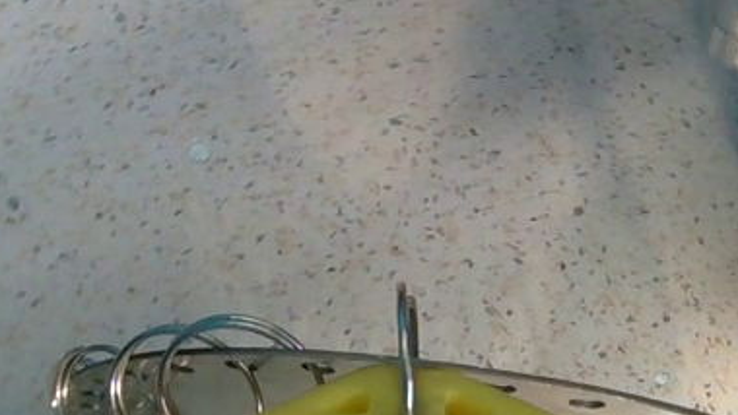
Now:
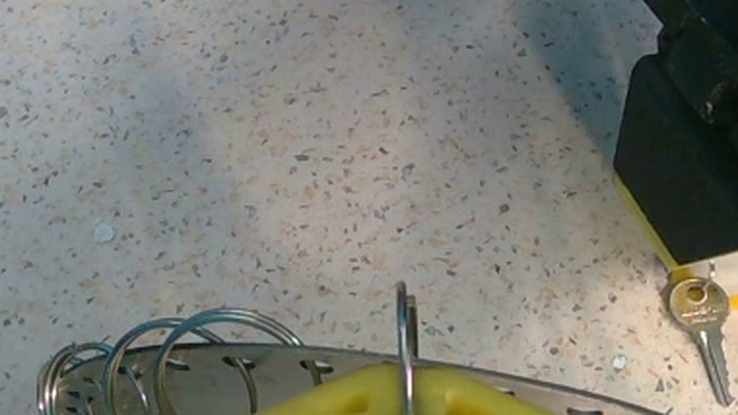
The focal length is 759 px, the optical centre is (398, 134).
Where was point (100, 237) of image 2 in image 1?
[195, 156]
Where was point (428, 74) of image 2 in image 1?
[527, 68]
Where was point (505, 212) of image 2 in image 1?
[579, 215]
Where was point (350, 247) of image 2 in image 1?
[427, 216]
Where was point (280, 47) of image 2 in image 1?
[391, 12]
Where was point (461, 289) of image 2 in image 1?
[525, 278]
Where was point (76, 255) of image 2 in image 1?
[171, 167]
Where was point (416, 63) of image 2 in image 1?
[518, 54]
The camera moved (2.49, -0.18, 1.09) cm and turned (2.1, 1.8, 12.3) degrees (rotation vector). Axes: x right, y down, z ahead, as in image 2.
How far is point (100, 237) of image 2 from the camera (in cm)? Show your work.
In image 1: (195, 156)
Lens distortion: small
Without the rotation = (195, 156) rotated by (-2.1, -1.8, -12.3) degrees = (181, 230)
Shift in x = 181 - 100 = 81 px
Pixels from centre = 181 - 398 = -217 px
Depth = (focal length × move right - pixels from centre × move ahead) / shift = (759 × 2.49 - (-217) × 1.09) / 81 = (1889.91 - (-236.53)) / 81 = 2126.44 / 81 = 26.3 cm
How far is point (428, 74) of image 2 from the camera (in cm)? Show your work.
In image 1: (527, 68)
Lens distortion: small
Without the rotation = (527, 68) rotated by (-2.1, -1.8, -12.3) degrees = (489, 73)
Shift in x = 489 - 428 = 61 px
Pixels from centre = 489 - 398 = 91 px
Depth = (focal length × move right - pixels from centre × move ahead) / shift = (759 × 2.49 - 91 × 1.09) / 61 = (1889.91 - 99.19) / 61 = 1790.72 / 61 = 29.4 cm
